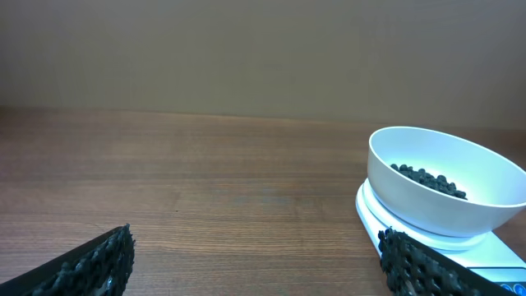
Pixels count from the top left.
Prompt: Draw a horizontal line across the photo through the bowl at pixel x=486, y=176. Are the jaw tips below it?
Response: Yes.

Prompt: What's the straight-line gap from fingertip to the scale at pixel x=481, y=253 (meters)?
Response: Measured at the fingertips, my distance to the scale is 0.319 m.

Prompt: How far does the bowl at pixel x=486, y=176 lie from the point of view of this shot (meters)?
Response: In camera coordinates, the bowl has a depth of 0.331 m.

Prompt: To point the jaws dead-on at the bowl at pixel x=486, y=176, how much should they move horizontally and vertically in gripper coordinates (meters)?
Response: To line the gripper up with the bowl at pixel x=486, y=176 in its own frame, it should move 0.280 m right and 0.105 m down.

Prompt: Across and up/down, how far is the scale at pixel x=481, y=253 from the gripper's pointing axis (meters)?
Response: In gripper coordinates, pointing the fingers straight at the scale at pixel x=481, y=253 calls for a shift of 0.239 m right and 0.159 m down.

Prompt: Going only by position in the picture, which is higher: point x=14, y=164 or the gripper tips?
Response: Point x=14, y=164 is higher in the picture.

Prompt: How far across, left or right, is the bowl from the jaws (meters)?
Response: The side offset from the fingertips to the bowl works out to 0.280 m right.

